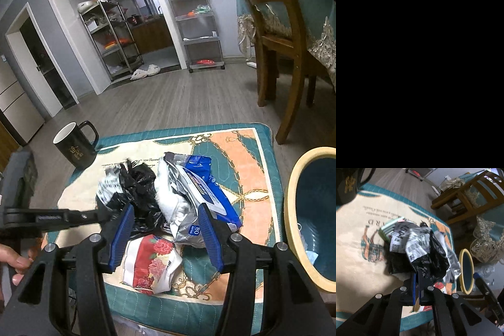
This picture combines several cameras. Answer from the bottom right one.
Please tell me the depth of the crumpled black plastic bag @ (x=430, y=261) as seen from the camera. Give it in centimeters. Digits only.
13.9
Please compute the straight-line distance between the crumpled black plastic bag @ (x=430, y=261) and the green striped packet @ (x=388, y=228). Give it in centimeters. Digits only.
10.8
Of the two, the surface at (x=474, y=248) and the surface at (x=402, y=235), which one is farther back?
surface at (x=474, y=248)
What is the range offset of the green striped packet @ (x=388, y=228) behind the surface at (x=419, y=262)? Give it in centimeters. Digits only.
2.8
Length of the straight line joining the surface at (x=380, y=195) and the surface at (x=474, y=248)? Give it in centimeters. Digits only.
57.3
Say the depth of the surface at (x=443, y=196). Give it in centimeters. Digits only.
72.6
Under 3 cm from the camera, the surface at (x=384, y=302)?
nope
